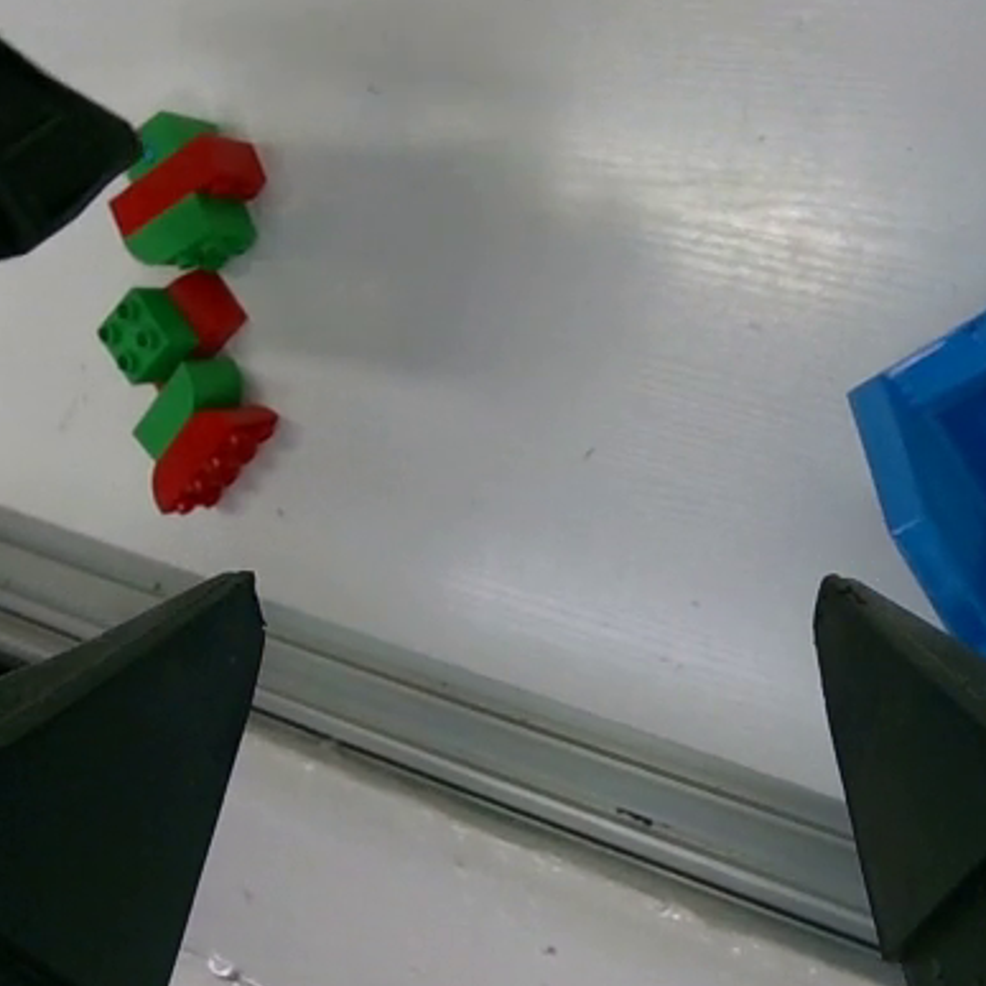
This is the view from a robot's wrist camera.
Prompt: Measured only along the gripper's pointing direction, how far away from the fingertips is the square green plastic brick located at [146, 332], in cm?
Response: 24.4

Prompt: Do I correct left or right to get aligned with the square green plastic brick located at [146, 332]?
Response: left

